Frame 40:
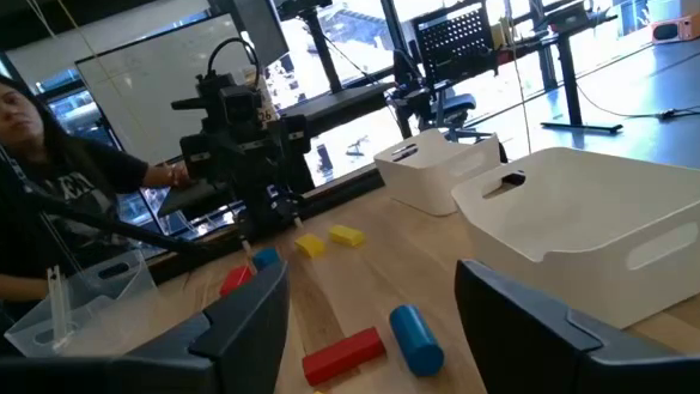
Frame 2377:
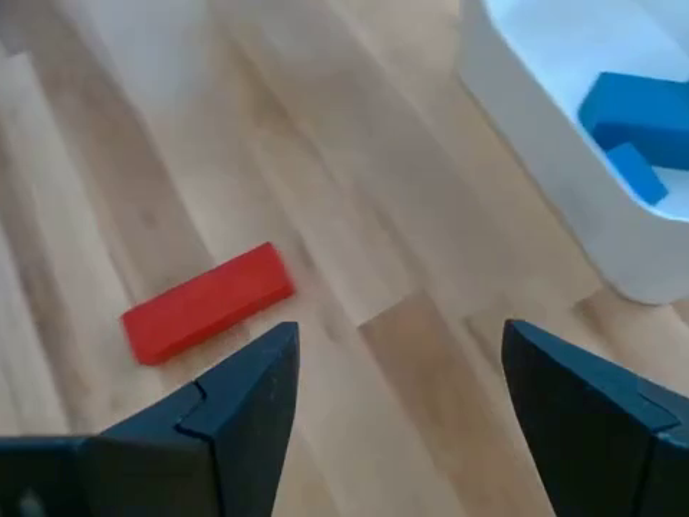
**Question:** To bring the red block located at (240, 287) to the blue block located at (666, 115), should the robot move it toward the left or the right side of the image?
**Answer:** right

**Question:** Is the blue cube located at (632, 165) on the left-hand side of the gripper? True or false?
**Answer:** False.

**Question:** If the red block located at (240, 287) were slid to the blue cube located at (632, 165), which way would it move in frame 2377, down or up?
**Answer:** up

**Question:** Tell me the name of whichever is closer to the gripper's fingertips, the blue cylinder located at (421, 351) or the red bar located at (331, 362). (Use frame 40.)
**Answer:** blue cylinder

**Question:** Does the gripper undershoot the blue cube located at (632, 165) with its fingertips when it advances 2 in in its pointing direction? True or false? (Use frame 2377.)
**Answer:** True.

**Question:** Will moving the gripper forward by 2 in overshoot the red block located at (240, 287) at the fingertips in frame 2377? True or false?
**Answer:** False.

